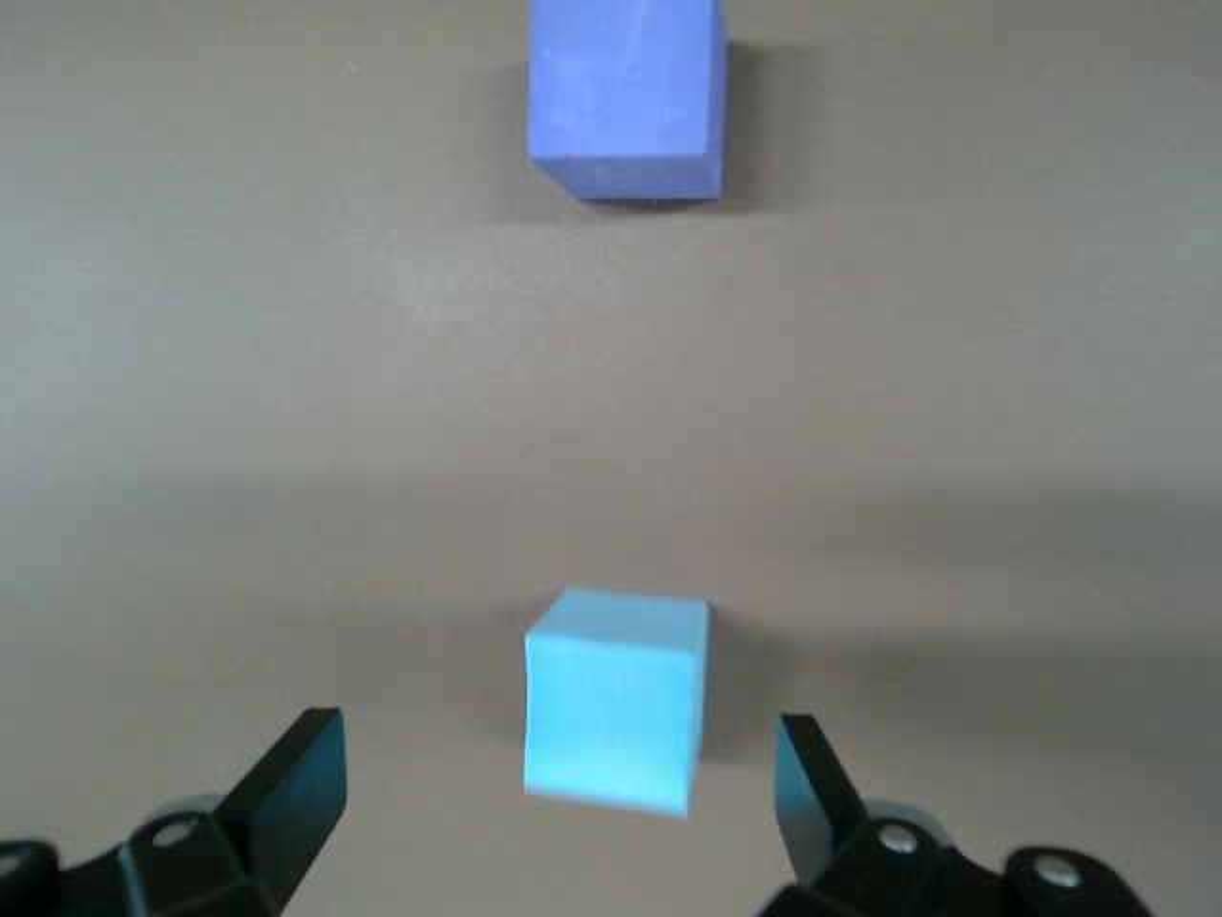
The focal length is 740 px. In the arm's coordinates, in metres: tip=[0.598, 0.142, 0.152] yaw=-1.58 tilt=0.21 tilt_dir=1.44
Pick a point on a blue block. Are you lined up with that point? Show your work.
Blue block: pixel (613, 660)
Where the gripper would land: (664, 568)
Error right in the image ≈ -0.009 m
Error up in the image ≈ -0.018 m
Image right, in the arm's axes = (cos(yaw), sin(yaw)) = (cos(-1.58), sin(-1.58)) = (-0.009, -1.000)
Image up, in the arm's axes = (-sin(yaw), cos(yaw)) = (1.000, -0.009)
Move = error right × image right + error up × image up = -0.009 × (-0.009, -1.000) + (-0.018) × (1.000, -0.009) = (-0.018, 0.009) m
Target = tip + move = (0.598, 0.142) + (-0.018, 0.009) = (0.580, 0.151) m
Distance to move = √((-0.018)² + 0.009²) = 0.02012 m
Lined up (within 0.02 m)? 0.02012 ≥ 0.02, so no
